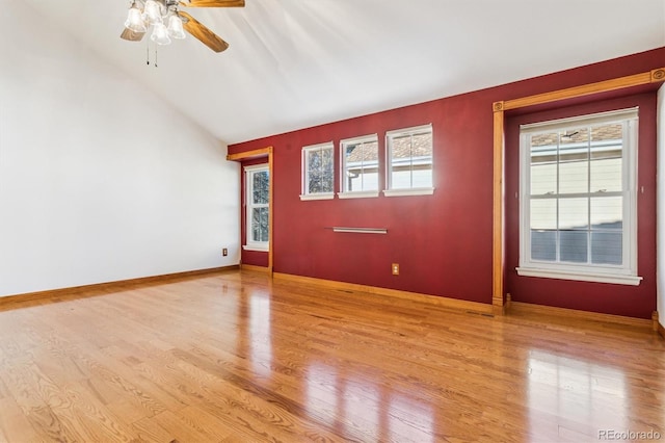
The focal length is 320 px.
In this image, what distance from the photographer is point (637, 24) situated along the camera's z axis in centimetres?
235

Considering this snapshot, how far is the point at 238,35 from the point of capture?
11.0ft

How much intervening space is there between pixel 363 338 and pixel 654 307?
2555mm

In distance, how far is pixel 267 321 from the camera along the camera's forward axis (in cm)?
298

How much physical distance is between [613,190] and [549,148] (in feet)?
2.23

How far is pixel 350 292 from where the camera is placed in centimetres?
423

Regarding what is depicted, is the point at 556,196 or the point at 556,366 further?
the point at 556,196

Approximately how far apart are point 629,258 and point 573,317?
2.37ft

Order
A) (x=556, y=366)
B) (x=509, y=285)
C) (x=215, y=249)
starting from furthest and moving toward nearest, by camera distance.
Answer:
(x=215, y=249), (x=509, y=285), (x=556, y=366)

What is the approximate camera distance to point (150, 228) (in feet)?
15.9

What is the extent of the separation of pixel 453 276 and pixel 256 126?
3631 mm

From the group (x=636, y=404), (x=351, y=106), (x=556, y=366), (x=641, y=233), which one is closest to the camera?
(x=636, y=404)

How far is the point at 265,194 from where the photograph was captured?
5840 mm

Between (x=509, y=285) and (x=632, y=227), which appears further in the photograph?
(x=509, y=285)

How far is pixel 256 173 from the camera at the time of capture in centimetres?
604

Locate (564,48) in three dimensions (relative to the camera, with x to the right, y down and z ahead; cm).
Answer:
(192, -143, 265)

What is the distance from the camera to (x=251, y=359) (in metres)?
2.18

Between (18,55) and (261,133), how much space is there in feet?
9.73

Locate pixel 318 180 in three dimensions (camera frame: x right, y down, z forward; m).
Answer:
(-0.21, -0.62, 4.83)

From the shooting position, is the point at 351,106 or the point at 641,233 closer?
the point at 641,233

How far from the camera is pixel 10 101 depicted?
3.67 m

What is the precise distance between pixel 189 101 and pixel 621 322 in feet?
19.2

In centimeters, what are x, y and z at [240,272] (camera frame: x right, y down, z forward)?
(-164, 92, 571)
